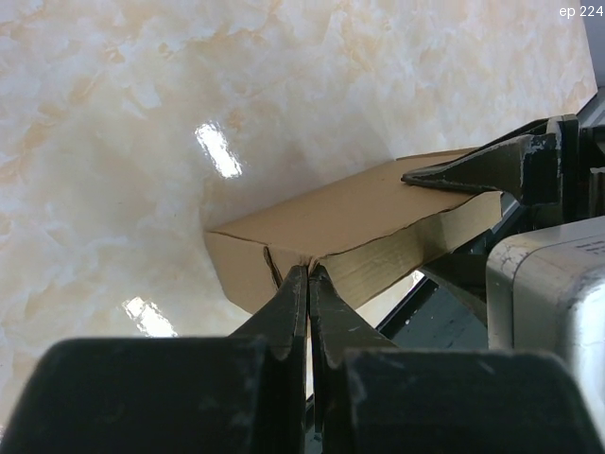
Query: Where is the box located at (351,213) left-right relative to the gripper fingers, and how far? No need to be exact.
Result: Close to 0.02 metres right.
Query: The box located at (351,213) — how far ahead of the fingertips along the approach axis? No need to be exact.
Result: Estimated 0.05 metres.
